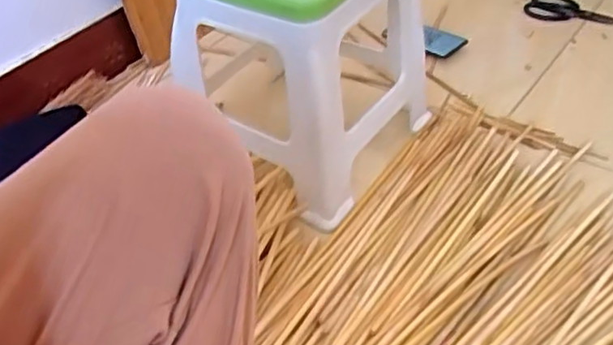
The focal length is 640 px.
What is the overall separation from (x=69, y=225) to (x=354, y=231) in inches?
24.25

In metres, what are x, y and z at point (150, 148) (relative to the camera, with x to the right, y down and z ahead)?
(-0.089, -0.013, 0.364)

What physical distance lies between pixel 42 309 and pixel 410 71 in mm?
860

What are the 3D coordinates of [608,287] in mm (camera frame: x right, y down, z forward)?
(369, 140, 820)

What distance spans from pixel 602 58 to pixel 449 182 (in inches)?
20.86

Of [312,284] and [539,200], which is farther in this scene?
[539,200]

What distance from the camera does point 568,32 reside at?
1.319 meters

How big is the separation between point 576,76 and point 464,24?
25.9 cm

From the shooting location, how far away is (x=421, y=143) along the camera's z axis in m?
1.045

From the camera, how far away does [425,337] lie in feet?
2.522

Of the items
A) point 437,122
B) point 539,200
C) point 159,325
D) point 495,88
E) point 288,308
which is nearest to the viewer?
point 159,325

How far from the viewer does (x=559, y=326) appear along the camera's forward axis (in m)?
0.780

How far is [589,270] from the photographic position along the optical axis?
2.740 feet

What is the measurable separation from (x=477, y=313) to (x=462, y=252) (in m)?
0.094

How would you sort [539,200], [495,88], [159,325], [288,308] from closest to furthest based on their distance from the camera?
[159,325], [288,308], [539,200], [495,88]

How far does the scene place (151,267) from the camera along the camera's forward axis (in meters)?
0.341

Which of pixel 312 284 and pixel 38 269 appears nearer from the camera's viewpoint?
pixel 38 269

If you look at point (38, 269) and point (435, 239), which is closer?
point (38, 269)

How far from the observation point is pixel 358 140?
95.9cm

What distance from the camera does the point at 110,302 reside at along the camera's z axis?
1.138 ft

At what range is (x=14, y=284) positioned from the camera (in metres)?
0.342

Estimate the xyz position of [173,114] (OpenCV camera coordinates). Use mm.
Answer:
(-80, -35, 382)

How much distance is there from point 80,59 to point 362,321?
78.4cm
